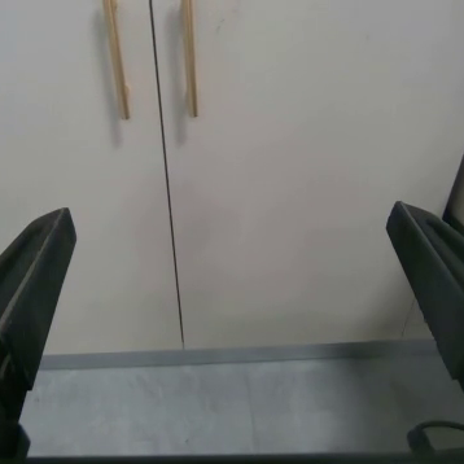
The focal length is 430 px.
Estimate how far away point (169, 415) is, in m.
0.70
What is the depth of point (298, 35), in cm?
42.3
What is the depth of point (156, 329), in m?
0.67
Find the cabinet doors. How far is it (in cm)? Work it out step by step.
Pixel: (307, 154)
Endpoints: (169, 173), (455, 173)
Size in the image = 455 - 169 = 286 px
Actual size ~ 35.3 cm
Depth = focal length * actual size / size in the image = 430 * 35.3 / 286 = 53.1 cm
